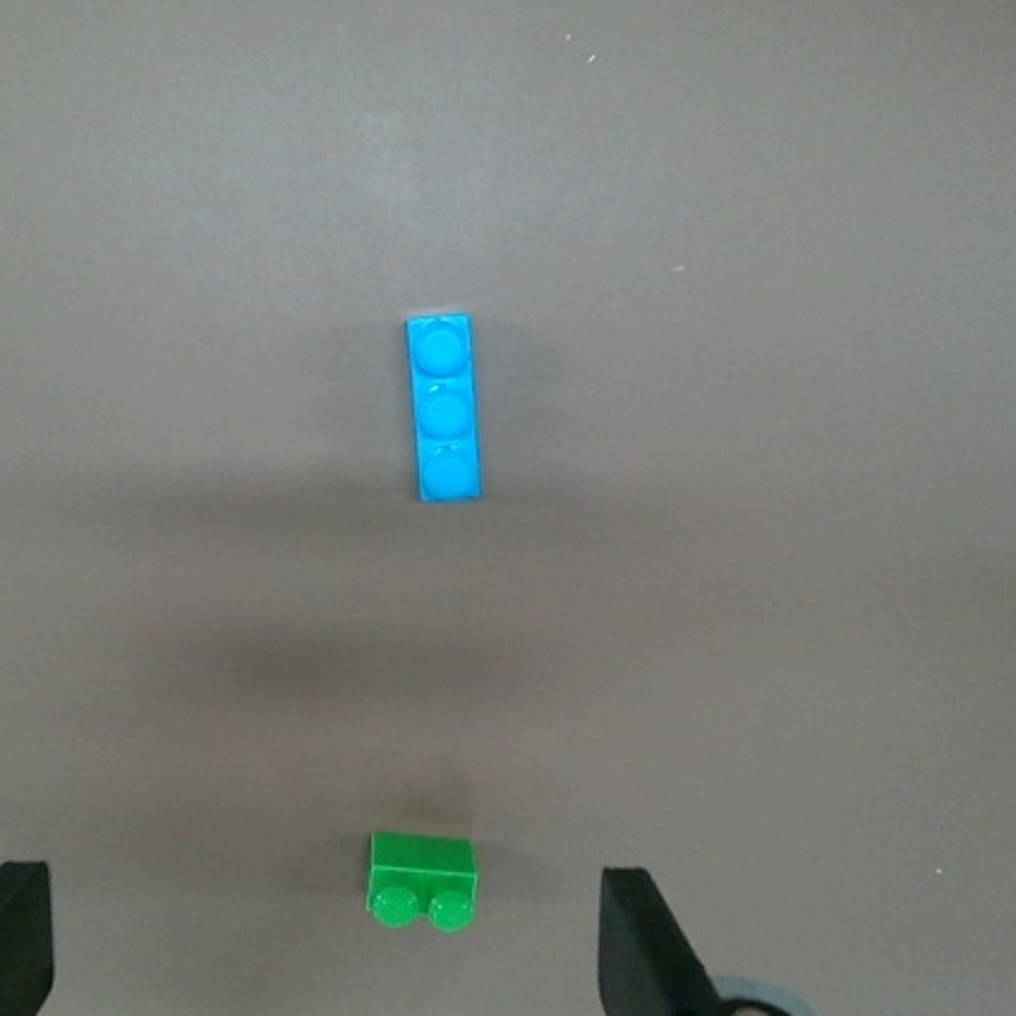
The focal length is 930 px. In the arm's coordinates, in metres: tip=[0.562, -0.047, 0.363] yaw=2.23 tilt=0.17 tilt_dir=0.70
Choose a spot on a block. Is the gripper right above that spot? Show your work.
Block: at (437, 339)
Going straight down, the gripper lands at: (363, 477)
Error right in the image: about 0.039 m
Error up in the image: about 0.078 m
Image right, in the arm's axes = (cos(yaw), sin(yaw)) = (cos(2.23), sin(2.23)) = (-0.612, 0.790)
Image up, in the arm's axes = (-sin(yaw), cos(yaw)) = (-0.790, -0.612)
Move = error right * image right + error up * image up = 0.039 * (-0.612, 0.790) + 0.078 * (-0.790, -0.612) = (-0.085, -0.017) m
Target = tip + move = (0.562, -0.047) + (-0.085, -0.017) = (0.477, -0.064) m
Distance to move = sqrt((-0.085)^2 + (-0.017)^2) = 0.087 m
Lined up (within 0.02 m)? 0.087 >= 0.02, so no
